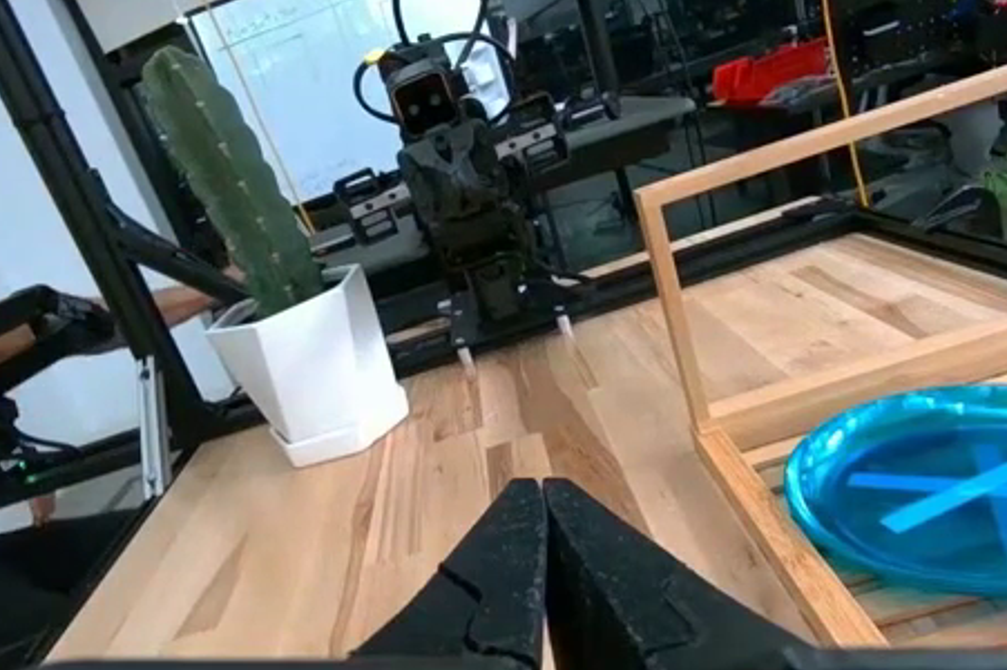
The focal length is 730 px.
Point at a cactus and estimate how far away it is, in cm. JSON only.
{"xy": [211, 144], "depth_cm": 56.3}
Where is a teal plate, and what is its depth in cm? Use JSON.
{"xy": [981, 490], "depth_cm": 33.9}
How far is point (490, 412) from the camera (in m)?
0.62
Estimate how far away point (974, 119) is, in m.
2.88
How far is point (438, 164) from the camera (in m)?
0.53
